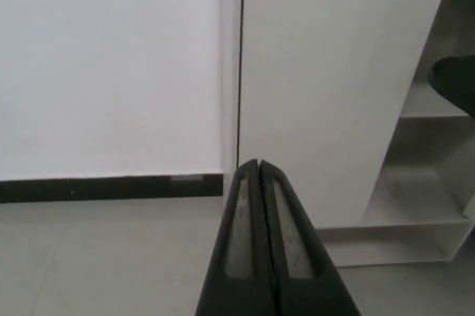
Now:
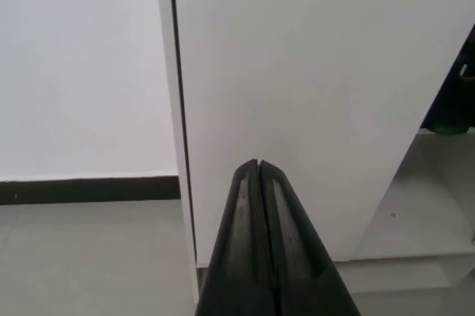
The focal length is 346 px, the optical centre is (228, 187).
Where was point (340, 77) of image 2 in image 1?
[342, 70]
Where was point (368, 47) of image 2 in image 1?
[359, 49]
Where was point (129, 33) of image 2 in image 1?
[182, 57]
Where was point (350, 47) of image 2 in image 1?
[348, 49]
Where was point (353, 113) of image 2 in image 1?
[352, 95]
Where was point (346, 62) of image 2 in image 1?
[346, 60]
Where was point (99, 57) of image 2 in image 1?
[158, 75]
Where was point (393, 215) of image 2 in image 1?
[386, 195]
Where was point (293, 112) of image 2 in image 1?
[312, 94]
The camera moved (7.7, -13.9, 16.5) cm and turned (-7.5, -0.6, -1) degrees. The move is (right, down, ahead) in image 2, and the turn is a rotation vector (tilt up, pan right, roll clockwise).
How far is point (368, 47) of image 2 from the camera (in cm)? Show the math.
Match in image 1: (359, 49)
Lens distortion: small
Corrected for the turn = (359, 49) rotated by (7.5, 0.6, 1) degrees = (375, -5)
Disparity in y = -5 - 47 = -52 px
Pixels from centre = -5 - 187 = -192 px
Depth = (focal length × move down - pixels from centre × move ahead) / disparity = (346 × (-13.9) - (-192) × 16.5) / (-52) = (-4809.4 - (-3168)) / (-52) = -1641.4 / (-52) = 31.6 cm
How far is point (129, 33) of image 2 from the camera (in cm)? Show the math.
Match in image 1: (182, 57)
Lens distortion: small
Corrected for the turn = (182, 57) rotated by (7.5, 0.6, 1) degrees = (186, 2)
Disparity in x = 186 - 129 = 57 px
Pixels from centre = 186 - 228 = -42 px
Depth = (focal length × move right - pixels from centre × move ahead) / disparity = (346 × 7.7 - (-42) × 16.5) / 57 = (2664.2 - (-693)) / 57 = 3357.2 / 57 = 58.9 cm
